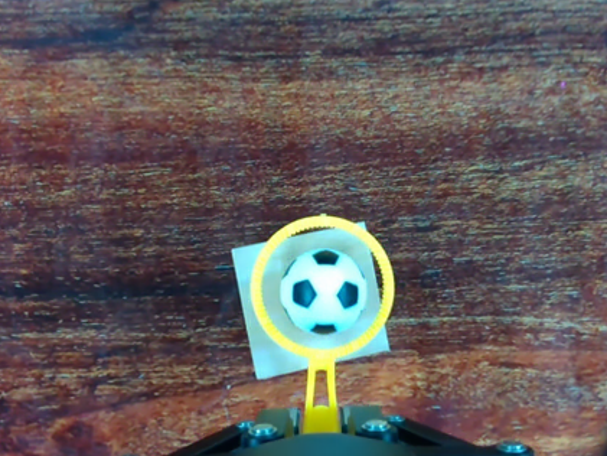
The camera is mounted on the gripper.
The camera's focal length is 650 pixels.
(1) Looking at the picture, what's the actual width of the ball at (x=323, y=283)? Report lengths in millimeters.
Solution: I'd say 34 millimeters.
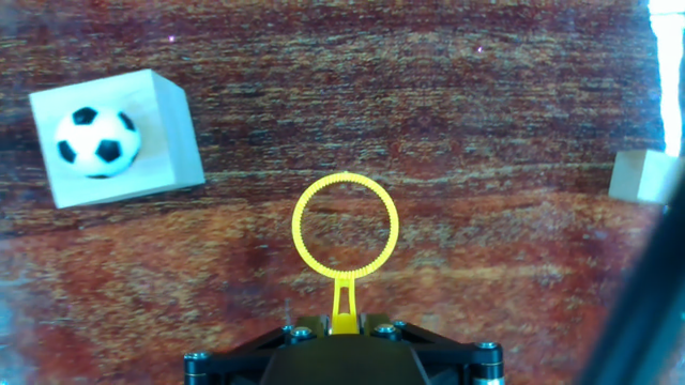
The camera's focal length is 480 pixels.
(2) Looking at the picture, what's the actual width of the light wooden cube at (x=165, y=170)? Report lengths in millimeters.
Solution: I'd say 78 millimeters.
